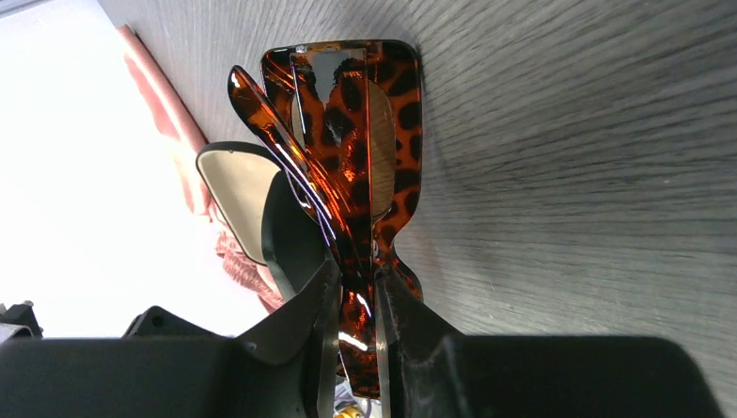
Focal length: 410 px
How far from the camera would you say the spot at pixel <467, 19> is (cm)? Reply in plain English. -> Estimated at 9 cm.
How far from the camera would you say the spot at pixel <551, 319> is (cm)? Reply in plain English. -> Estimated at 12 cm.
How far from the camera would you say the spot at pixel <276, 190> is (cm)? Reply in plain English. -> Estimated at 22 cm.
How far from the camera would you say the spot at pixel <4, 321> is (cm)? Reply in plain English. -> Estimated at 17 cm.
